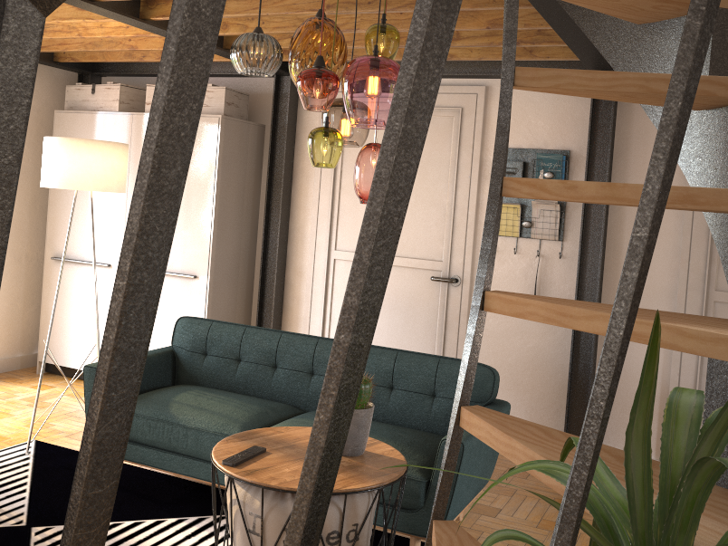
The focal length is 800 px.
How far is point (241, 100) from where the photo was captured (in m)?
5.65

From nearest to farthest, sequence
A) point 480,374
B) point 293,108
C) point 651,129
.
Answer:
point 480,374 < point 651,129 < point 293,108

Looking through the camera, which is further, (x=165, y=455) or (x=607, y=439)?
(x=607, y=439)

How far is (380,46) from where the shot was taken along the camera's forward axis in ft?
9.32

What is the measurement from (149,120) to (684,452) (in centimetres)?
62

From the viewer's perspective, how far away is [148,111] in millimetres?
5631

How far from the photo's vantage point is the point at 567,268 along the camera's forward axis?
502cm

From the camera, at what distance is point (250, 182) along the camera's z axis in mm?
5760

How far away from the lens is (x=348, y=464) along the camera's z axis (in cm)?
276

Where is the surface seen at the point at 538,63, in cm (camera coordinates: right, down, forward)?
(109, -130, 494)

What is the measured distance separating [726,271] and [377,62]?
4.77 feet

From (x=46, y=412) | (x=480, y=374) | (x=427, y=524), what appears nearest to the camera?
(x=427, y=524)

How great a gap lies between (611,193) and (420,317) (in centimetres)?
395

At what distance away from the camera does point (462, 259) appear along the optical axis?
5.27 meters

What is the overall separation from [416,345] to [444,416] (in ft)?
5.34

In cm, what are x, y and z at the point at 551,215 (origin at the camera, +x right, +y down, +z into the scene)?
(117, -36, 500)

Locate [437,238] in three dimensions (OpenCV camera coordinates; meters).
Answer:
(0.49, -0.23, 5.35)

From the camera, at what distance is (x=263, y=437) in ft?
9.76

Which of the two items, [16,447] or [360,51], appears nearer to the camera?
[16,447]

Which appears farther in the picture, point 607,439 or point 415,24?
point 607,439

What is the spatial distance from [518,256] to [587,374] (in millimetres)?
833

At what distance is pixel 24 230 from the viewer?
20.1ft

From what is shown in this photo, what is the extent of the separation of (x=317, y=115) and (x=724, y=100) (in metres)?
4.28
